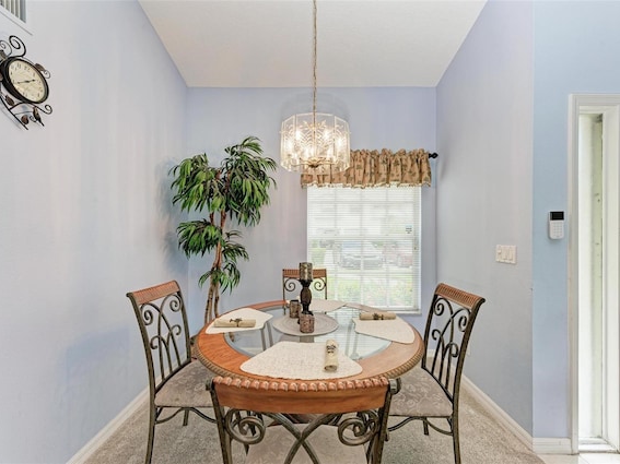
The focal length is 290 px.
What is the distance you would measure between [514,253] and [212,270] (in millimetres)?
2426

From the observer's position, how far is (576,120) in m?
1.81

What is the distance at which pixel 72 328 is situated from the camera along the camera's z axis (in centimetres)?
165

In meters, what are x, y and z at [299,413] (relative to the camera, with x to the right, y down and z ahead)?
(-0.03, 0.48, 0.78)

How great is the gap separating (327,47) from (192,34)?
3.98 feet

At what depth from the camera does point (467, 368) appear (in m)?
2.59

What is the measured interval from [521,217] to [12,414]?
2928mm

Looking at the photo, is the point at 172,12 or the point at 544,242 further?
the point at 172,12

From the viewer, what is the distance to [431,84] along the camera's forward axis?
332 centimetres

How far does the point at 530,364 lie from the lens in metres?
1.85

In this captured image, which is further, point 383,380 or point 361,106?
point 361,106

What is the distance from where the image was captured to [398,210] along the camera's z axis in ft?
11.1

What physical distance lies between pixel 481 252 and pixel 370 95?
2104 mm

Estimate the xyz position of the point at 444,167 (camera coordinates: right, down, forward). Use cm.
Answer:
(144, -69, 316)

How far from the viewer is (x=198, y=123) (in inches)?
132

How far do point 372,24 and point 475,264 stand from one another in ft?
7.26

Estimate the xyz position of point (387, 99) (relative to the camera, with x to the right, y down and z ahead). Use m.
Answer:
(0.89, -1.51, 3.37)

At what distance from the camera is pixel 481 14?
7.86 feet

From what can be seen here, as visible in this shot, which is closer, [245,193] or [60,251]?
[60,251]

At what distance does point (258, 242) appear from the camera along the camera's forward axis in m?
3.35

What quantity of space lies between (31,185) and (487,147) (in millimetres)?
2934

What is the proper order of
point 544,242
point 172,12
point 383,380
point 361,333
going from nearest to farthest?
point 383,380, point 361,333, point 544,242, point 172,12

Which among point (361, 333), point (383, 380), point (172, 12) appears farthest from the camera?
point (172, 12)
